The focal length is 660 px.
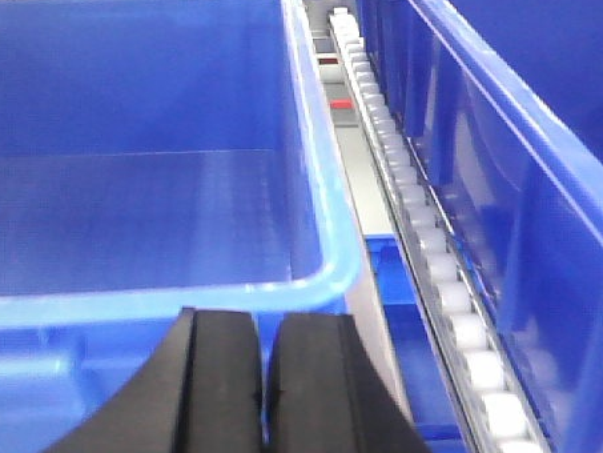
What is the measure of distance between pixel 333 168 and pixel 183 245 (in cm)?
23.2

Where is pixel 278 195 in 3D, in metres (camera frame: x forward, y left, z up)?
(0.582, 0.020, 0.028)

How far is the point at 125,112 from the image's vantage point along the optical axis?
616 millimetres

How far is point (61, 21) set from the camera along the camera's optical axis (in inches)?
22.19

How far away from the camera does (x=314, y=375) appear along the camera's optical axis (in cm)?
10.0

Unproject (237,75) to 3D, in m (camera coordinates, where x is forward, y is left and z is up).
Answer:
(0.608, 0.060, 0.141)

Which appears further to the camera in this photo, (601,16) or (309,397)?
(601,16)

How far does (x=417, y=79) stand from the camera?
2.045 feet

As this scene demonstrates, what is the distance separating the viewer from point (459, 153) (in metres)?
0.516

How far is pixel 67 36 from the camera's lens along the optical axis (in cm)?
57.1

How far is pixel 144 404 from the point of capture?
0.089 m

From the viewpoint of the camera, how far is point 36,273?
0.491m

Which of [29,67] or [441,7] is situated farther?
[29,67]

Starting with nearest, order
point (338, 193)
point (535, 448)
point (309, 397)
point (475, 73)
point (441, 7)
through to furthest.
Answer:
point (309, 397), point (338, 193), point (535, 448), point (475, 73), point (441, 7)

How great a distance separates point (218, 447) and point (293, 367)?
19 mm

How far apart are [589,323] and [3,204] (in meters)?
0.471

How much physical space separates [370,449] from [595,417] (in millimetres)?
293

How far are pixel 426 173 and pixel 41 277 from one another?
0.350 m

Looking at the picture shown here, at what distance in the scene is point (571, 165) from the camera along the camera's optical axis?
1.052 feet

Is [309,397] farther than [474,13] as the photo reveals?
No

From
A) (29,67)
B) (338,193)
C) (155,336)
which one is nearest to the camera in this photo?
(155,336)

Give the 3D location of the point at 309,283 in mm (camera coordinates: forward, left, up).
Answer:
(242, -3, -21)

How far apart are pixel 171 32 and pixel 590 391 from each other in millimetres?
436
